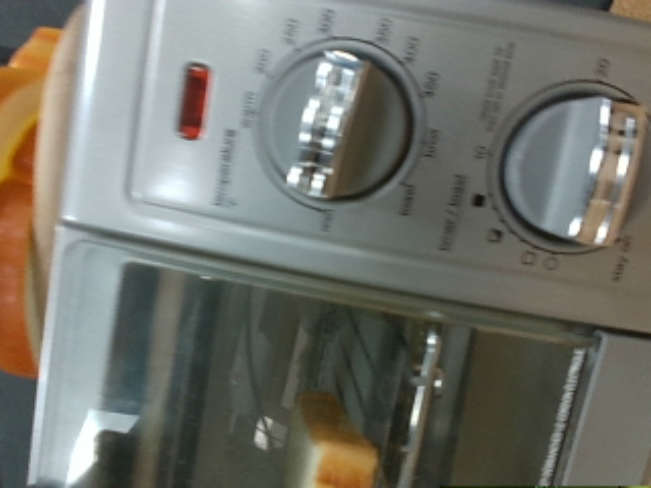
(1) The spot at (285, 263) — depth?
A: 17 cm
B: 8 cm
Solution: A: 17 cm
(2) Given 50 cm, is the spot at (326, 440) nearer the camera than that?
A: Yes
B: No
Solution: A: Yes
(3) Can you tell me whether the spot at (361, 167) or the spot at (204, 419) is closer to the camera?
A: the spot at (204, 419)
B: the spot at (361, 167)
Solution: B: the spot at (361, 167)
